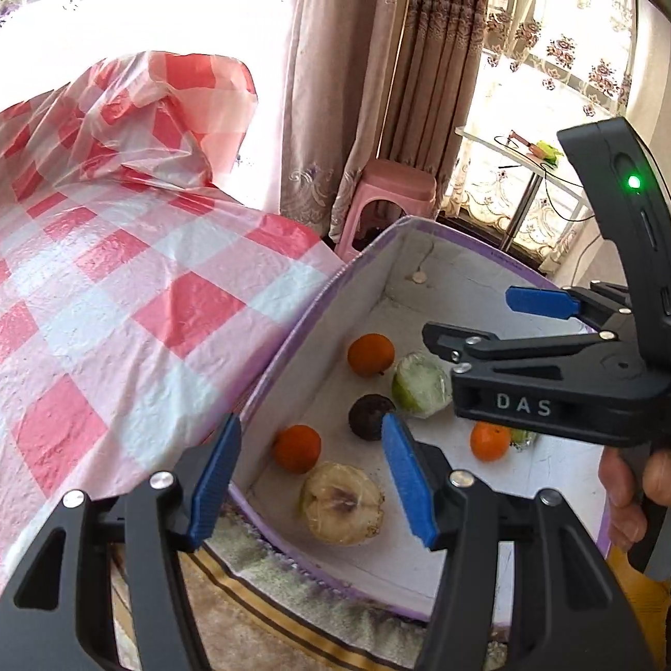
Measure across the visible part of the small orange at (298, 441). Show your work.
Physical span: about 3.8 cm
Endpoints: (288, 473), (305, 424)
Span in the image = sqrt((305 - 288)^2 + (473 - 424)^2) = 52 px
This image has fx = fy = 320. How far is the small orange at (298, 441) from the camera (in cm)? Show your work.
Depth = focal length * physical span / span in the image = 320 * 3.8 / 52 = 23.4 cm
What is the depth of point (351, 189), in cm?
101.4
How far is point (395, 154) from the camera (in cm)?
128.5
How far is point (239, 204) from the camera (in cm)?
26.5
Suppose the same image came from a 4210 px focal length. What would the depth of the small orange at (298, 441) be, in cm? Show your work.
Depth = focal length * physical span / span in the image = 4210 * 3.8 / 52 = 307.7 cm
